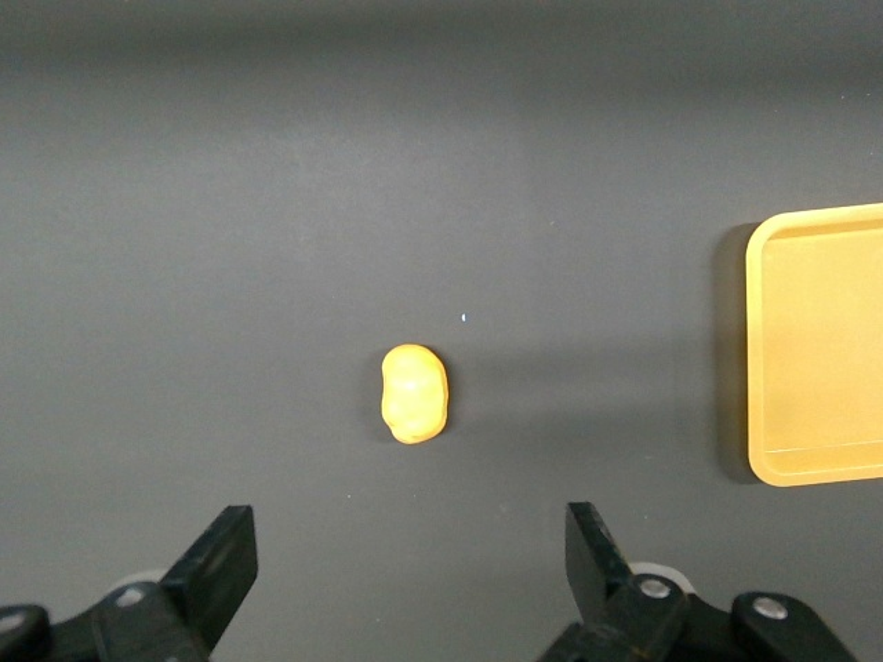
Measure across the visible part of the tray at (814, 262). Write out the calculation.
True span ≈ 25.9 cm
Opposite edges: (814, 211), (814, 482)
Span in the image = 482 - 211 = 271 px
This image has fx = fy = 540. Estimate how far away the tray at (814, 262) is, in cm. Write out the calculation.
Depth = focal length * true span / span in the image = 540 * 25.9 / 271 = 51.6 cm
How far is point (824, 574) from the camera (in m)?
0.556
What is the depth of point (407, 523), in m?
0.551
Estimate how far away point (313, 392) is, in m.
0.531
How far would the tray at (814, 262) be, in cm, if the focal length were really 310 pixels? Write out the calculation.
Depth = focal length * true span / span in the image = 310 * 25.9 / 271 = 29.6 cm
